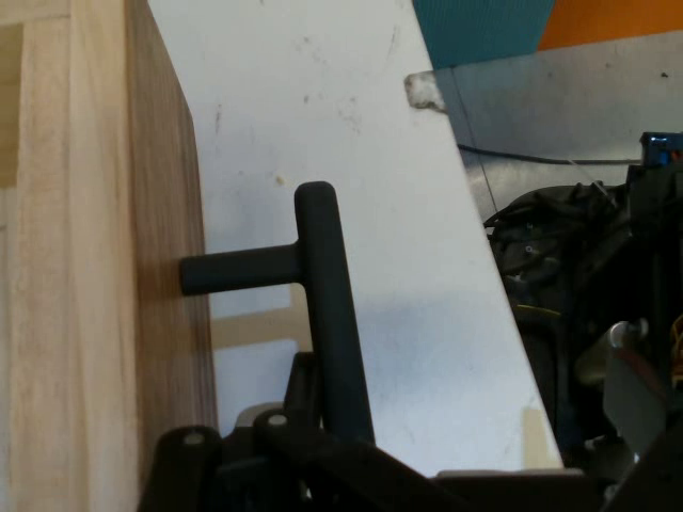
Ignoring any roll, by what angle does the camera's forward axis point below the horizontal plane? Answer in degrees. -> 69 degrees.
